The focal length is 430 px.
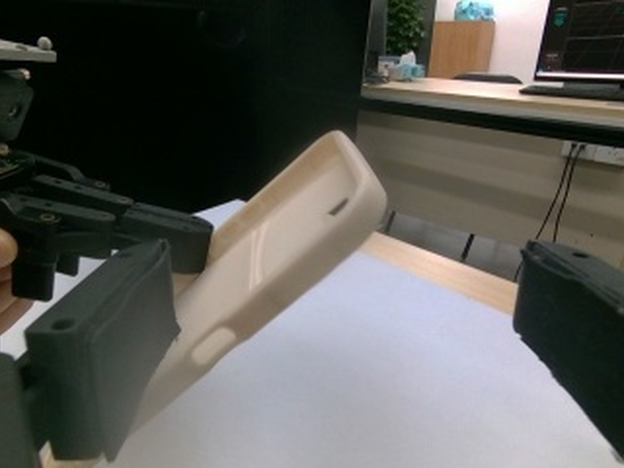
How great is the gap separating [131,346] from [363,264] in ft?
1.421

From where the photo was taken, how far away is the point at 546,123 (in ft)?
3.260

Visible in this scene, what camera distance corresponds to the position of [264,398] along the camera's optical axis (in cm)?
31.4

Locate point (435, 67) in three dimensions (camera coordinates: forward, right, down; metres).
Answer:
(4.477, 1.307, -1.763)

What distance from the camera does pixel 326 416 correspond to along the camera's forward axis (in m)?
0.300

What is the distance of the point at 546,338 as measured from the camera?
3.66 inches

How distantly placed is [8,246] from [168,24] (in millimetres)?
1403

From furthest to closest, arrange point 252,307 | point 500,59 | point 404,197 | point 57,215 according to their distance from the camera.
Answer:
point 500,59, point 404,197, point 57,215, point 252,307

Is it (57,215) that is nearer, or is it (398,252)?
(57,215)

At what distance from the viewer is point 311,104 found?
147.7cm

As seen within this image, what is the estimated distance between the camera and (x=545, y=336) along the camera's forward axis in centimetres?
9.3

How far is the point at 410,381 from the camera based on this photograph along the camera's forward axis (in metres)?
0.331

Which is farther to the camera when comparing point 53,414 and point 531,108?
point 531,108

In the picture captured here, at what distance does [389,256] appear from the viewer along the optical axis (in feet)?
1.846

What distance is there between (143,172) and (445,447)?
137.8cm

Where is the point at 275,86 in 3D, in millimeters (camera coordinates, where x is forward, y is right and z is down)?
(1551, -133, -541)

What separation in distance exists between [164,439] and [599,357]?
0.909ft

